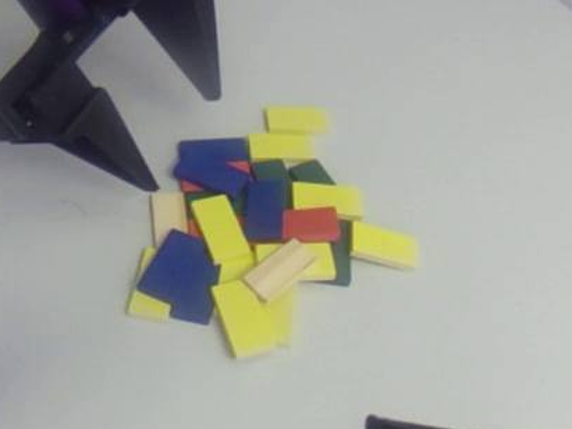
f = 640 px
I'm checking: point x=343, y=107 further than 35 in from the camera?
No.
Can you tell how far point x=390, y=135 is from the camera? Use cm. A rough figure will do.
45 cm.
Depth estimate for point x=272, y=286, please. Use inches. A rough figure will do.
14 in.
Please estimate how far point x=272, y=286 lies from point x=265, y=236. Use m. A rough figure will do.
0.03 m.
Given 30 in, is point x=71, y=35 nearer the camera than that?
Yes.
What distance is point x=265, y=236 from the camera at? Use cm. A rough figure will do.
38 cm.
